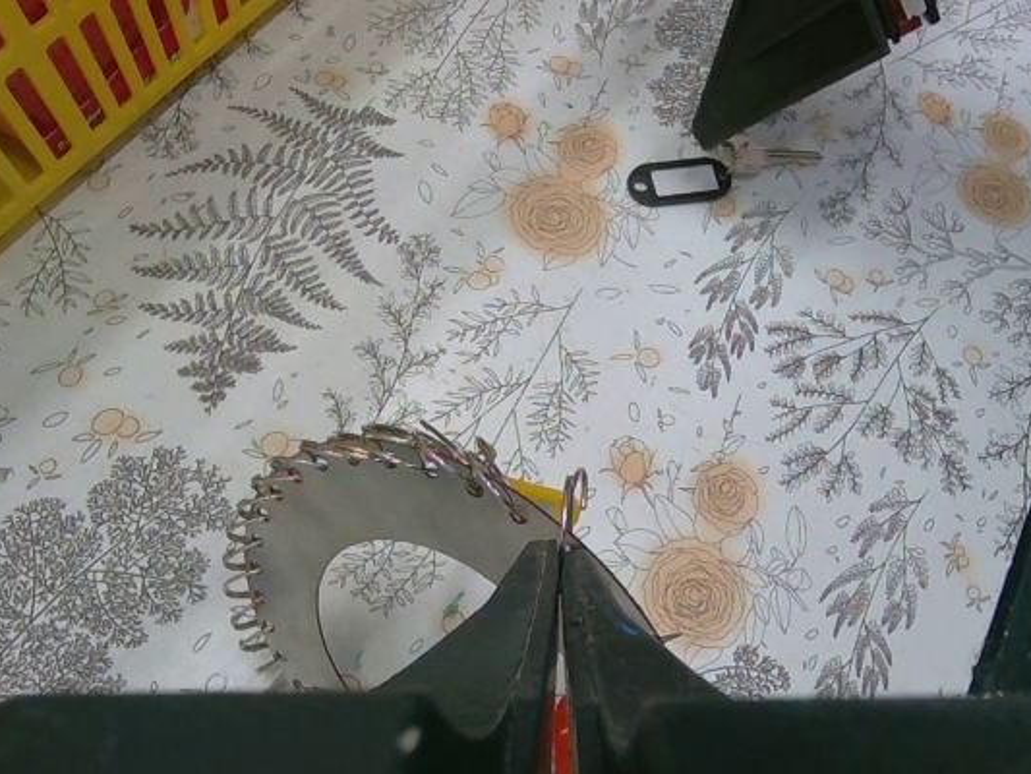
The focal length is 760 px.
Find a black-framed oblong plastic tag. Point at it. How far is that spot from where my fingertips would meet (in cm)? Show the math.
Where the fingertips would meet: pixel (560, 563), depth: about 14.9 cm
Black-framed oblong plastic tag: pixel (691, 178), depth: about 34.6 cm
Forward = object depth - fingertip depth = 34.6 - 14.9 = 19.7 cm
Right of the fingertips: about 5.8 cm
Down from the fingertips: about -15.2 cm
Distance = sqrt(forward^2 + right^2 + down^2) = sqrt(19.7^2 + 5.8^2 + (-15.2)^2) = 25.5 cm
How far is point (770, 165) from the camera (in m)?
0.357
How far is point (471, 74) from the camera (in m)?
0.351
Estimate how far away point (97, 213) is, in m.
0.301
